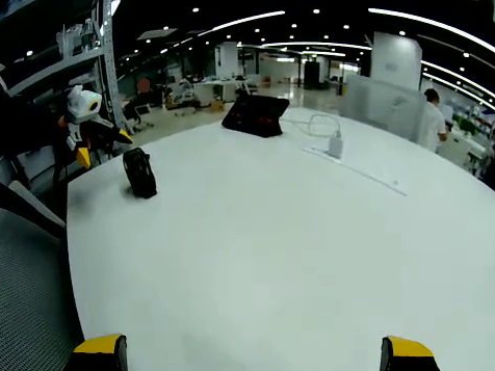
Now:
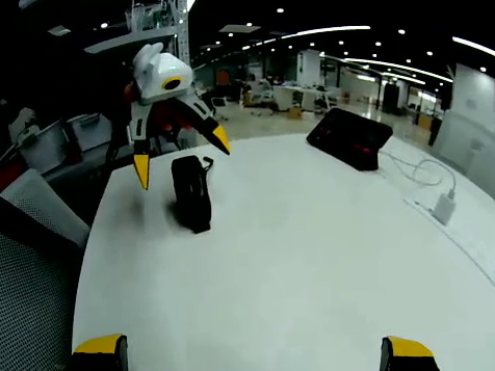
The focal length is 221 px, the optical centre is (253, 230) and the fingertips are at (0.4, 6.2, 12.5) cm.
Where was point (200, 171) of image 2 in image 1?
[143, 156]
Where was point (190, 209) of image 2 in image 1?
[141, 182]
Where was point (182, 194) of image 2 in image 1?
[133, 176]
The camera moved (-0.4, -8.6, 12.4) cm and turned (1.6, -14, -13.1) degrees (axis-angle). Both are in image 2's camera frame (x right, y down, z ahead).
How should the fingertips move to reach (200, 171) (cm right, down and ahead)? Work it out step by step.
In image 1: (143, 156)
Lens distortion: too large to triangulate
Estimated depth: about 30.5 cm
Right of the camera: about -7.7 cm
Down from the camera: about -8.5 cm
From the fingertips = (right, down, depth) - fingertips = (-7.7, -8.5, 30.5) - (0.4, 6.2, 12.5) = (-8.1, -14.7, 18.0) cm
If I closed now, would that point be between the fingertips? no
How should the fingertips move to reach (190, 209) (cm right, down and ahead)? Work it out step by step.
In image 1: (141, 182)
Lens distortion: too large to triangulate
Estimated depth: about 29.2 cm
Right of the camera: about -8.5 cm
Down from the camera: about -2.9 cm
From the fingertips = (right, down, depth) - fingertips = (-8.5, -2.9, 29.2) - (0.4, 6.2, 12.5) = (-8.9, -9.1, 16.7) cm
If I closed now, would that point be between the fingertips? no
